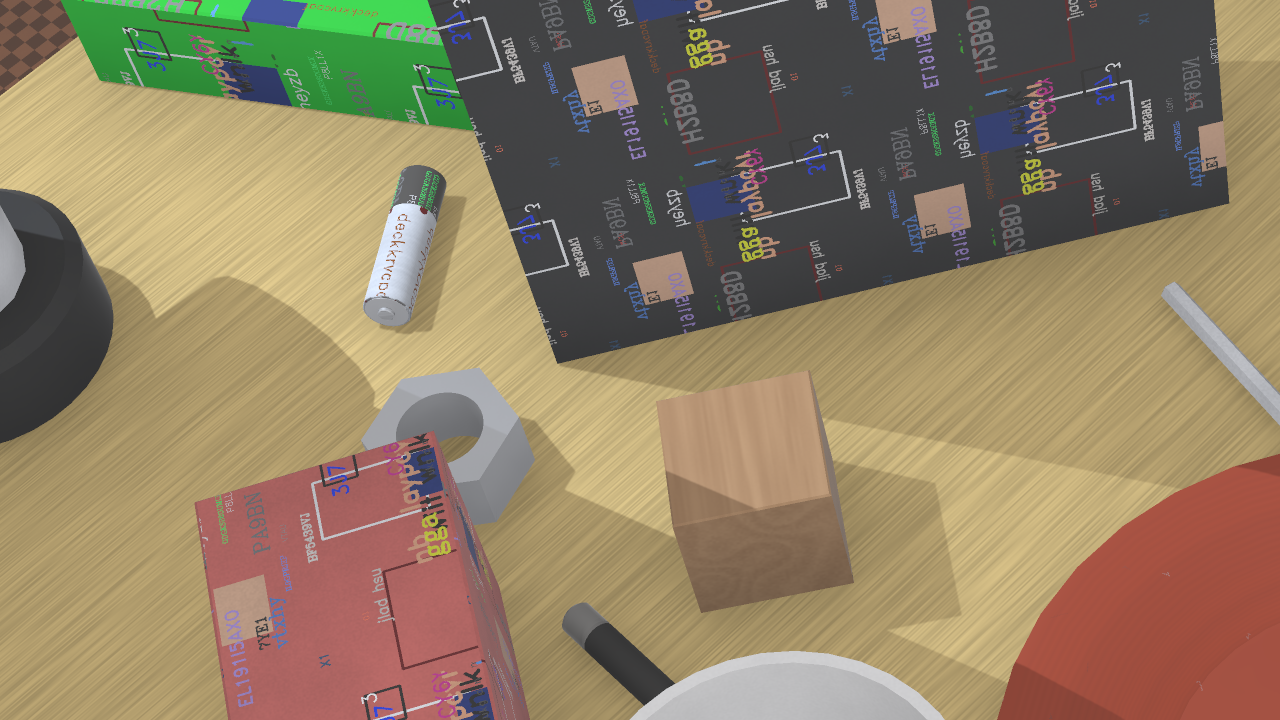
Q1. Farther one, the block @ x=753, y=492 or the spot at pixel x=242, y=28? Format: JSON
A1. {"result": "spot at pixel x=242, y=28"}

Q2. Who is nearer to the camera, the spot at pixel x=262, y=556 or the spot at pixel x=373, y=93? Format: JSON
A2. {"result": "spot at pixel x=262, y=556"}

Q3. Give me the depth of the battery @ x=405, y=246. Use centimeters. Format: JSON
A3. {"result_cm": 90.2}

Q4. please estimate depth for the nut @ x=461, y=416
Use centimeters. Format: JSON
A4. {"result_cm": 86.5}

